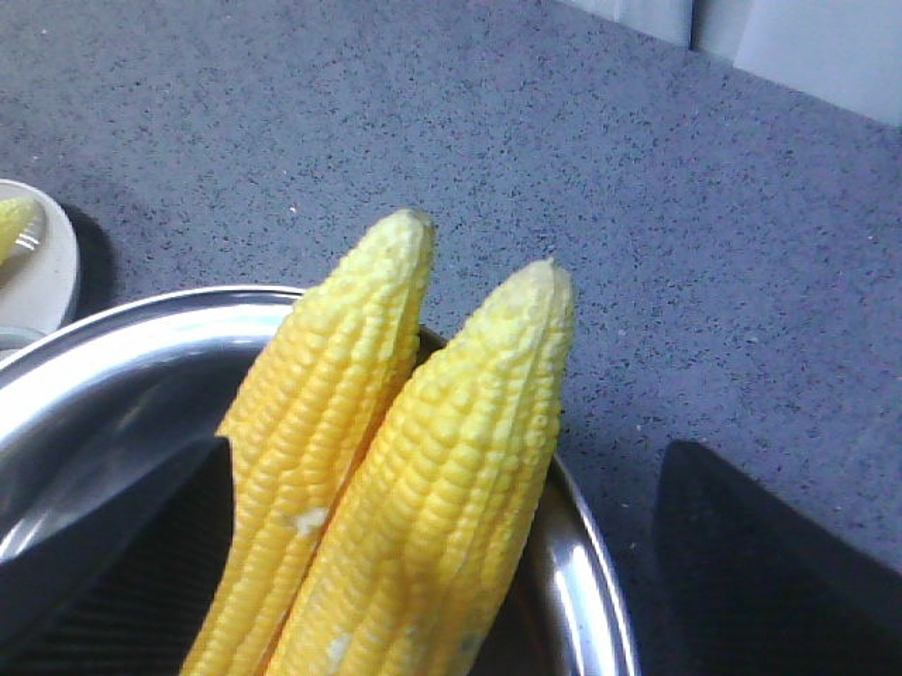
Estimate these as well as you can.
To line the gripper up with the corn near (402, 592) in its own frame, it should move 0.011 metres to the left and 0.049 metres down.
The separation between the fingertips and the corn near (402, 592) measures 0.058 metres.
